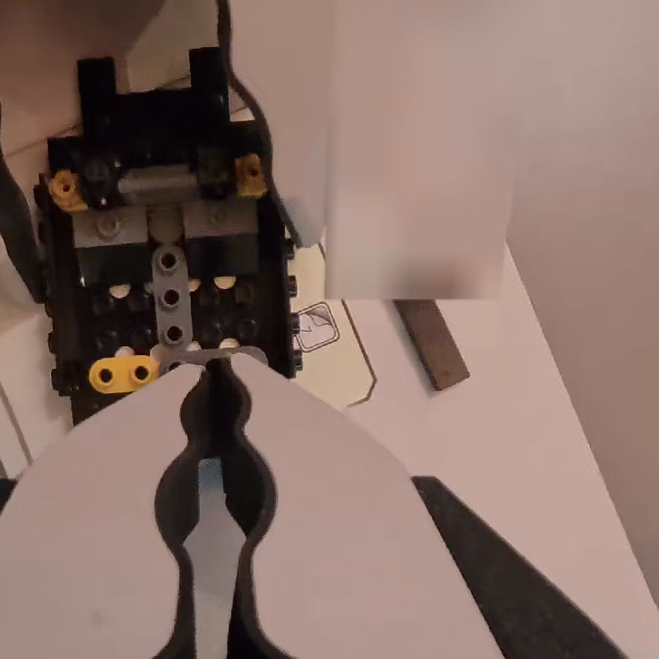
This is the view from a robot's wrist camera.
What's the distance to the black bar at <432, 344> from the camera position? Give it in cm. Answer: About 15.8 centimeters.
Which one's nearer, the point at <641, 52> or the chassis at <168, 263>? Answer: Pretty sure it's the chassis at <168, 263>.
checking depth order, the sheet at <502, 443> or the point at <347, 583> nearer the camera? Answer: The point at <347, 583> is closest.
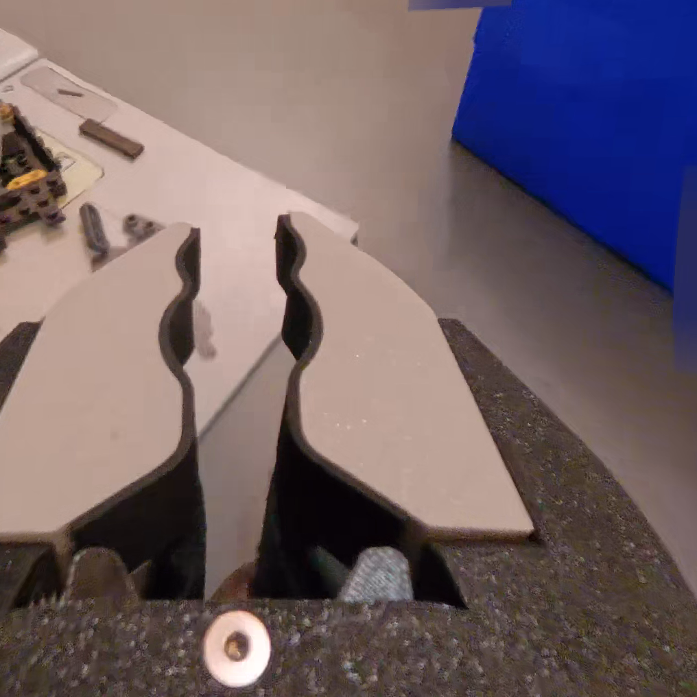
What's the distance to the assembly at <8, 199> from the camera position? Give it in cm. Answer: About 19.3 centimeters.
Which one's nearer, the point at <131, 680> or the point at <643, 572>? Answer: Pretty sure it's the point at <131, 680>.
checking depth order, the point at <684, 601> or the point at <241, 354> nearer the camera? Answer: The point at <684, 601> is closest.
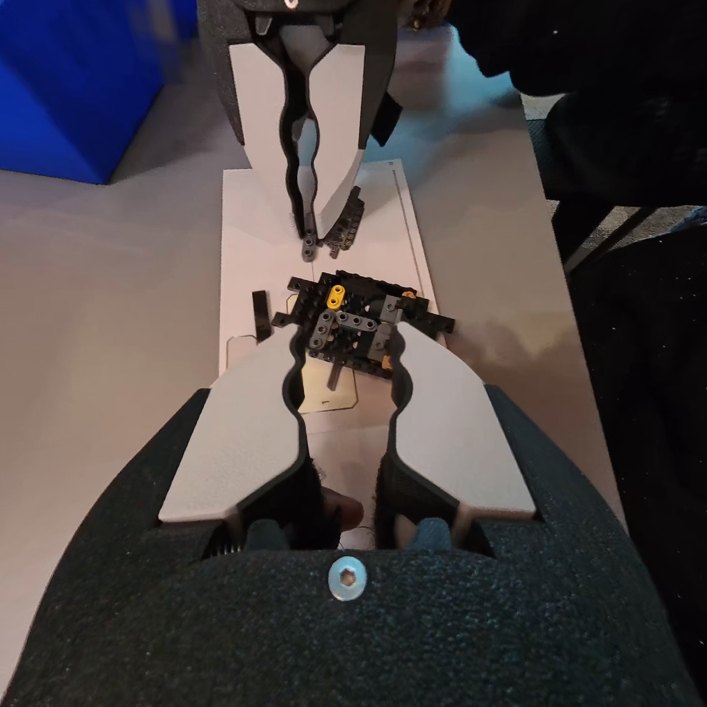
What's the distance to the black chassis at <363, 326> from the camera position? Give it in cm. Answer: About 18.2 centimeters.
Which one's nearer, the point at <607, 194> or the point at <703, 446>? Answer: Pretty sure it's the point at <703, 446>.
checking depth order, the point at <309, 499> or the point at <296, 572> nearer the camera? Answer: The point at <296, 572> is closest.
